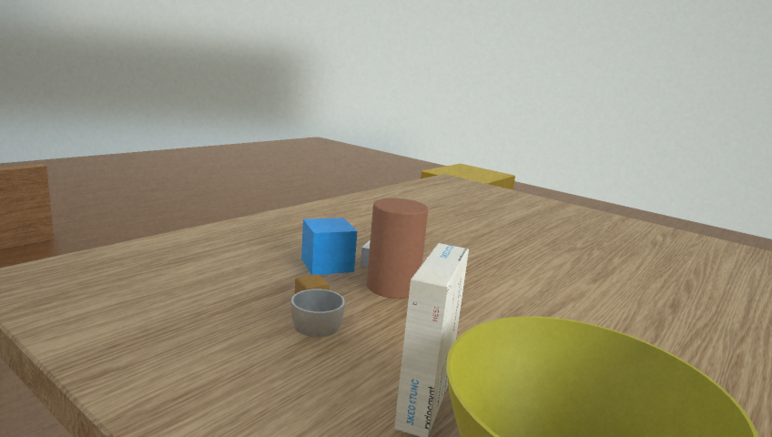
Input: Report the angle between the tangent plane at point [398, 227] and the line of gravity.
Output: Approx. 0 deg.
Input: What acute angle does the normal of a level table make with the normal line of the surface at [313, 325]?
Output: Approx. 84 deg.
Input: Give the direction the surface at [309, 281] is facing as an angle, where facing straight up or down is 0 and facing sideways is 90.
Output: Approx. 2 deg.
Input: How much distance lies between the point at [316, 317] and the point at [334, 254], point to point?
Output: Approx. 119 mm.
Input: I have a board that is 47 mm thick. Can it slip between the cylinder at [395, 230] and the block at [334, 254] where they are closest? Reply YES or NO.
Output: NO.
